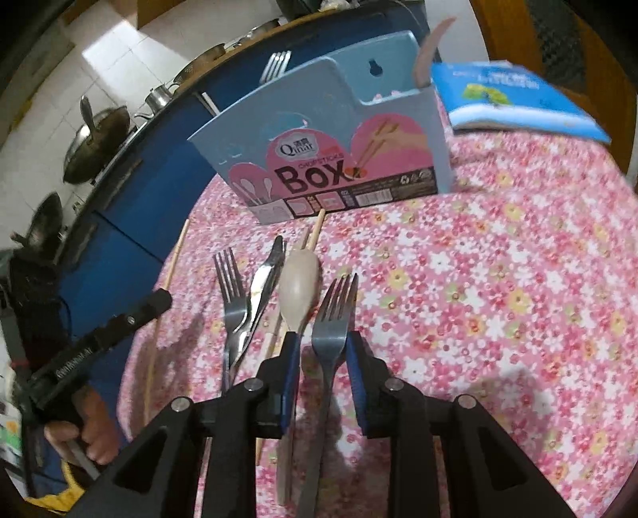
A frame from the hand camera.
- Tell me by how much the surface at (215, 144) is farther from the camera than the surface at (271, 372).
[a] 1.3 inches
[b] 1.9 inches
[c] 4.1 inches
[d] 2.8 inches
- [d] 2.8 inches
